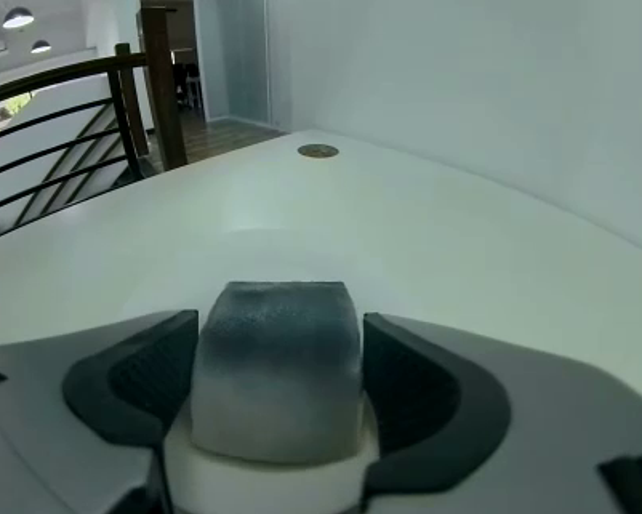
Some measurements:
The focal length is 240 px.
**Which has the larger distance to the camera, the small grey rounded block at pixel (x=271, y=367) or the spot at (x=183, y=61)?**
spot at (x=183, y=61)

**Now find how far the small grey rounded block at pixel (x=271, y=367) is from the spot at (x=183, y=61). Give it in cm.**
584

**What distance separates the spot at (x=255, y=133) from the camera (cm)?**
334

**What's the depth of the spot at (x=445, y=258) in this frame (cm)?**
20

**I'm wondering how far the spot at (x=304, y=316) is from the spot at (x=436, y=77). Give it in cm.**
36

**Need to know the nearer one: the spot at (x=208, y=239) or the spot at (x=436, y=77).**
spot at (x=208, y=239)

